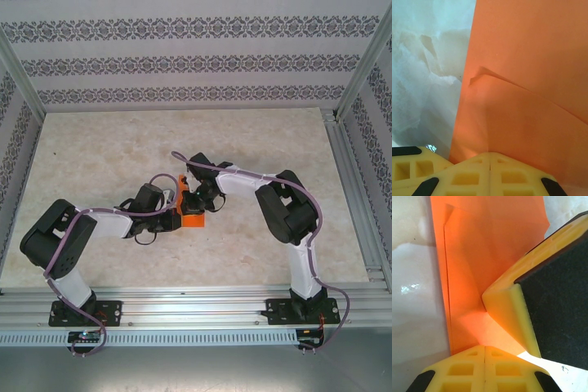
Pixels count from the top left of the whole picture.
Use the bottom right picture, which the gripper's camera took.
Query: How far ahead of your fingertips is the thin bright orange paper sheet at (x=490, y=249), counting only the way the gripper faces? [centimetres]
Result: 3.0 centimetres from the fingertips.
Query: To aim at the thin bright orange paper sheet at (x=490, y=249), must I shift up or down in what my camera sees?
Result: Up.
Query: what's the side-to-side gap from the fingers to the thin bright orange paper sheet at (x=490, y=249)
[centimetres]
Result: Probably 0.3 centimetres right.
